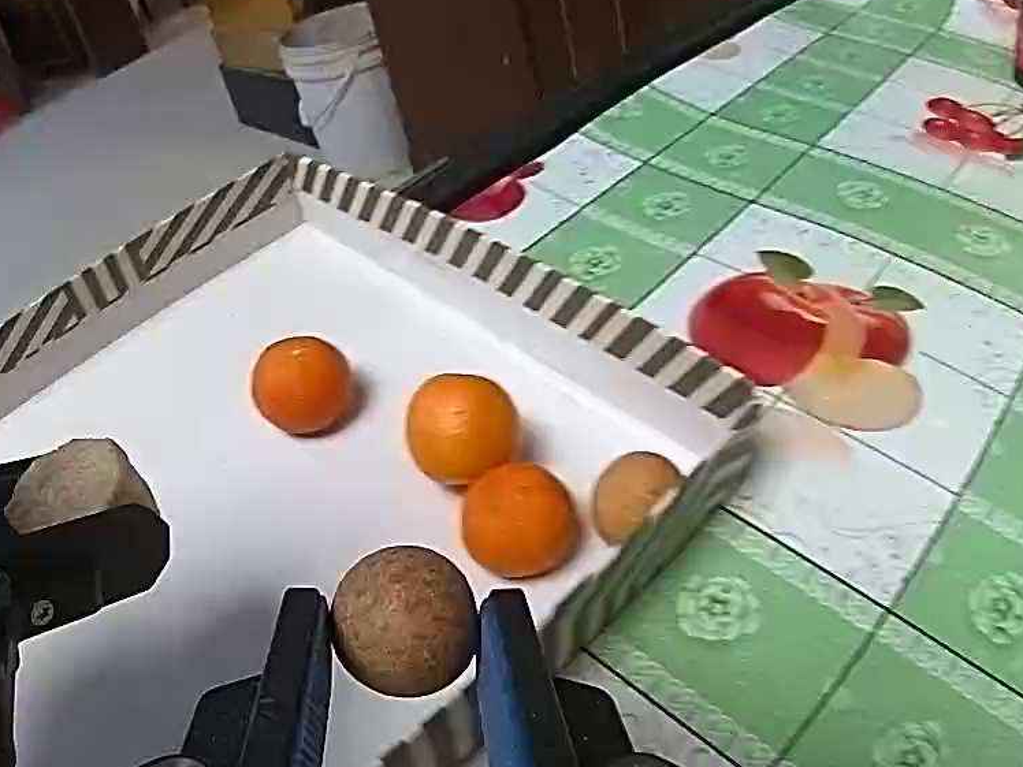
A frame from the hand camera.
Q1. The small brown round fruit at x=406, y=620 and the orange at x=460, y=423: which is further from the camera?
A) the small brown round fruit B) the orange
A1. B) the orange

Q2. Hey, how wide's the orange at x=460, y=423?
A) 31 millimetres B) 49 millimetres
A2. A) 31 millimetres

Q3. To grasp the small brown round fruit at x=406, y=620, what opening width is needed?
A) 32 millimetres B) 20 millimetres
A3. B) 20 millimetres

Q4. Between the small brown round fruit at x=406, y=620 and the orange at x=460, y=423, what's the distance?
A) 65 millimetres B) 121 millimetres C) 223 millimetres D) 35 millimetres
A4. B) 121 millimetres

